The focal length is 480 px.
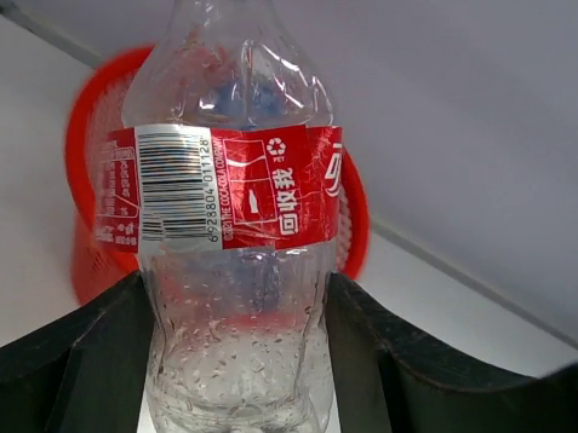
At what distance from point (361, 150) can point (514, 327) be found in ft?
1.35

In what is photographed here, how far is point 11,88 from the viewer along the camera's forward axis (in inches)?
20.46

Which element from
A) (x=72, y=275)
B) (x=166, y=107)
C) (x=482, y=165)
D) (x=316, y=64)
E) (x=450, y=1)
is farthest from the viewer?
(x=482, y=165)

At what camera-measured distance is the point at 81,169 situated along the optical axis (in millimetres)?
294

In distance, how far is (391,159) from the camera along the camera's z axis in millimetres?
703

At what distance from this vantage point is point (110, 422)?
0.10 meters

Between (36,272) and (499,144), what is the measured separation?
58.3 cm

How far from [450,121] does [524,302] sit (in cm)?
42.0

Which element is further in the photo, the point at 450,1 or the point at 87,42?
the point at 87,42

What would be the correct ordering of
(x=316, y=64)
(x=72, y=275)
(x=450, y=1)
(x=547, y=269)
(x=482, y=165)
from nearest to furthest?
1. (x=72, y=275)
2. (x=450, y=1)
3. (x=316, y=64)
4. (x=482, y=165)
5. (x=547, y=269)

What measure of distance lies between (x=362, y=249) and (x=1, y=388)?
335 millimetres

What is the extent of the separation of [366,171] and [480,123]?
17.1 cm

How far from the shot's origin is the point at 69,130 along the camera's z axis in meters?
0.30

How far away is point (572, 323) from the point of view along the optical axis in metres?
0.92

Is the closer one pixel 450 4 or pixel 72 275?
pixel 72 275

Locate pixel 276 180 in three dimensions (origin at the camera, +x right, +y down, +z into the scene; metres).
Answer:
(-0.003, -0.009, 0.121)

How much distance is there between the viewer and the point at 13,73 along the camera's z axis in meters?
0.53

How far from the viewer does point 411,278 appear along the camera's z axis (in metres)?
0.73

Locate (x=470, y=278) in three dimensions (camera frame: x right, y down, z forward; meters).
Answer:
(0.305, 0.105, 0.812)

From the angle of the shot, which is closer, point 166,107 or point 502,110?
point 166,107

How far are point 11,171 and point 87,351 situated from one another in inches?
18.49

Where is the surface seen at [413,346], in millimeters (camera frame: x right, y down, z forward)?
(23, 24, 87)

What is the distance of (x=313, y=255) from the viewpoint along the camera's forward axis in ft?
0.42
